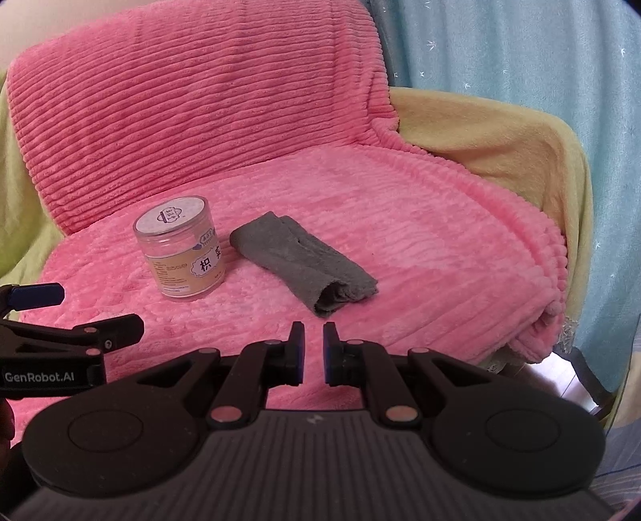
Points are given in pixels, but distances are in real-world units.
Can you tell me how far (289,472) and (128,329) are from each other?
167 mm

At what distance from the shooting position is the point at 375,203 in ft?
1.406

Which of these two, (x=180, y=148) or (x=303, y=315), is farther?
(x=180, y=148)

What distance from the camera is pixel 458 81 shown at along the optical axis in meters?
0.554

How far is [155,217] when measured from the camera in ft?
0.933

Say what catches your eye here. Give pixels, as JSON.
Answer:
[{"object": "folded grey cloth", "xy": [304, 259]}]

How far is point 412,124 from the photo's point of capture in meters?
0.622

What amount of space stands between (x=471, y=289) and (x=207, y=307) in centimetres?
26.2

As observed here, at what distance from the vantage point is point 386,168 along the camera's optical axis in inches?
21.95

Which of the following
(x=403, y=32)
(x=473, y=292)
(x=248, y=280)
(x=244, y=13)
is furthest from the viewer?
(x=403, y=32)

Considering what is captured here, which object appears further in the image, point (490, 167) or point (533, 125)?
point (490, 167)

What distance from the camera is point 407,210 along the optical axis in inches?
15.71

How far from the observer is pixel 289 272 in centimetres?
27.6

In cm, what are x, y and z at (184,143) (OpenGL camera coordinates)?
(-26.7, 23.5, -53.4)

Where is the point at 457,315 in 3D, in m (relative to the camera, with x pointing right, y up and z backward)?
(0.124, -0.050, -0.235)

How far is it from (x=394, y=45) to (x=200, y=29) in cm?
49.0

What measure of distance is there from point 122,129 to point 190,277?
1.347ft

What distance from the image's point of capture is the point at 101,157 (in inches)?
18.08
